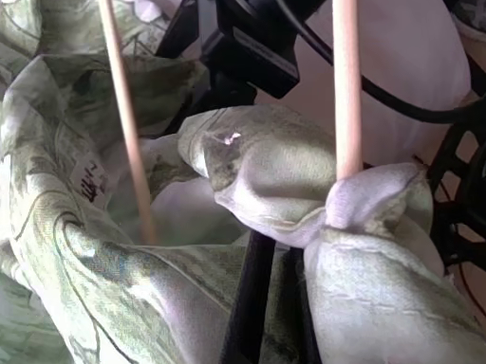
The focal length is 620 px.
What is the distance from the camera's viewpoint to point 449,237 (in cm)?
50.0

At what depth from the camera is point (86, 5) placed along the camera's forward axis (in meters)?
0.407

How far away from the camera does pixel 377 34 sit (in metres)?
0.557

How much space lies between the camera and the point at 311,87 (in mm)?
504

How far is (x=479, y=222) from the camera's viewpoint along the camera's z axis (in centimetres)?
48.6

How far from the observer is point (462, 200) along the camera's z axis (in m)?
0.503

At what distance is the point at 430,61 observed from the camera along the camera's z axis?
588 mm
